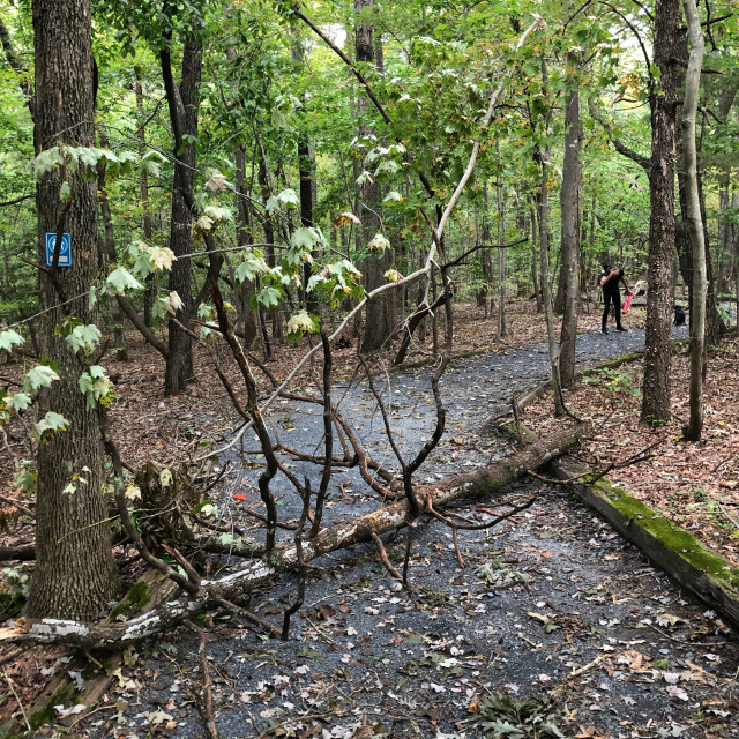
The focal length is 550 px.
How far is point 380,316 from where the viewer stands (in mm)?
13602

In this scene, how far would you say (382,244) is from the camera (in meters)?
4.17

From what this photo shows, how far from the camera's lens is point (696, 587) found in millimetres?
4316

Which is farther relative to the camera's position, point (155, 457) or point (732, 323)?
point (732, 323)

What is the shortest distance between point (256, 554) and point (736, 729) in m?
3.68

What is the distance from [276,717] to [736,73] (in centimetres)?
1210

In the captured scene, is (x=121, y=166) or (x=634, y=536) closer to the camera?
(x=121, y=166)

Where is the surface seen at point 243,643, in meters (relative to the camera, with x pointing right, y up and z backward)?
(-0.98, -2.12, -4.25)

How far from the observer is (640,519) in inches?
207

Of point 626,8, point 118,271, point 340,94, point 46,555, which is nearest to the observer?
point 118,271

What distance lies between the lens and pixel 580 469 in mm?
6691

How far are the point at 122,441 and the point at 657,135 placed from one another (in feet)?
29.4

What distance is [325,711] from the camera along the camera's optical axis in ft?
11.8

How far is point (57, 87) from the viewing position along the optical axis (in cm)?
371

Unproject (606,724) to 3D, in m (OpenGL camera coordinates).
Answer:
(1.45, -2.16, -3.35)

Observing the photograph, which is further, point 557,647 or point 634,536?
point 634,536

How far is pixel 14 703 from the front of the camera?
351 centimetres

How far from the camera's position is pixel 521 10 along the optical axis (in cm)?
694

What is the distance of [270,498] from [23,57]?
11590mm

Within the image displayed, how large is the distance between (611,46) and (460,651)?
5.56 metres

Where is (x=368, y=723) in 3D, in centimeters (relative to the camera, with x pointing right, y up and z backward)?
(0, -224, -348)

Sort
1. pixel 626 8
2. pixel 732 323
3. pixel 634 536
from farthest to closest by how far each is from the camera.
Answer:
pixel 732 323 → pixel 626 8 → pixel 634 536

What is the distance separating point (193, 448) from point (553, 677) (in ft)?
14.3
